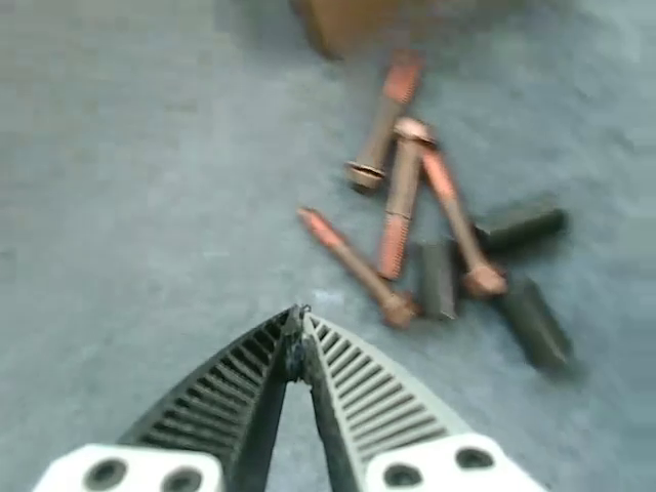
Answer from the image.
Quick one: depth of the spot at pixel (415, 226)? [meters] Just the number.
0.220
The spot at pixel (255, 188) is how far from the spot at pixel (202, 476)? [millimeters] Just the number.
190
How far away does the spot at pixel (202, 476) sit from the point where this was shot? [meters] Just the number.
0.071
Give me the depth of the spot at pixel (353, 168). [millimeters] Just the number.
223
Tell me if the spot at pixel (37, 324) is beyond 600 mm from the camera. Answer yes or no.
no
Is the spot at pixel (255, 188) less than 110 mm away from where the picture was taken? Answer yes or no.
no
